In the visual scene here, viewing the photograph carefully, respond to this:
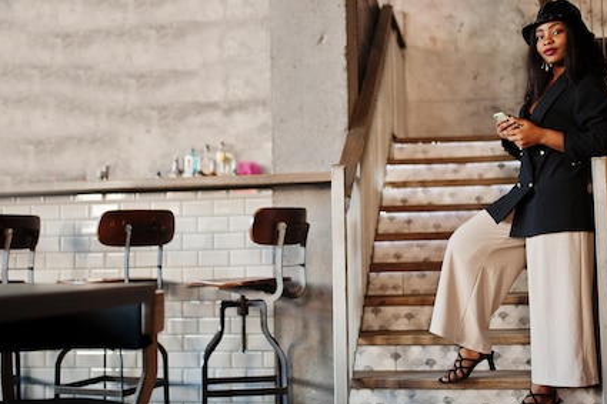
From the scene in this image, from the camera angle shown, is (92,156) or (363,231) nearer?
(363,231)

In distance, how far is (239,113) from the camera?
533cm

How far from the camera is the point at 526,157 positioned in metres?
3.40

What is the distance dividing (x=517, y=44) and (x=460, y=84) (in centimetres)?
68

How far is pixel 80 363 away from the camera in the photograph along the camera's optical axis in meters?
4.98

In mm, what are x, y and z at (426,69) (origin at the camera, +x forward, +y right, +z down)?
(8063, 1213, -1313)

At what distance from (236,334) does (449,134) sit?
3.93m

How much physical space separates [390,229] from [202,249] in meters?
1.16

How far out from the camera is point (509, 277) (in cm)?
347

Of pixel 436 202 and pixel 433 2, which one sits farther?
pixel 433 2

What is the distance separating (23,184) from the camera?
5.19 m

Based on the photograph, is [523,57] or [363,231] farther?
[523,57]

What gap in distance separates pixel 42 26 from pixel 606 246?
409cm

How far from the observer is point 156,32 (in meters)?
5.54

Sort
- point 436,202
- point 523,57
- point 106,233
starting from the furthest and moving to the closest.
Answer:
point 523,57 > point 436,202 > point 106,233

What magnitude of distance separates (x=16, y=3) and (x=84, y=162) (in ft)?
4.07

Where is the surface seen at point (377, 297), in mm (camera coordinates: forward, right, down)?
(4317, 391, 503)

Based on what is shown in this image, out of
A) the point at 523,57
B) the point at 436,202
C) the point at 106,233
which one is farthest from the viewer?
the point at 523,57

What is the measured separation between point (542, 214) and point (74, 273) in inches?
120

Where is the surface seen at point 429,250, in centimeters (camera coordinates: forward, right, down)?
(483, 74, 29)

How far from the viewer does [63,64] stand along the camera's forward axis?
18.5 ft

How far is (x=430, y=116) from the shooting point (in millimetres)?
7995

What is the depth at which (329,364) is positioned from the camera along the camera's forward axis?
4.50 m
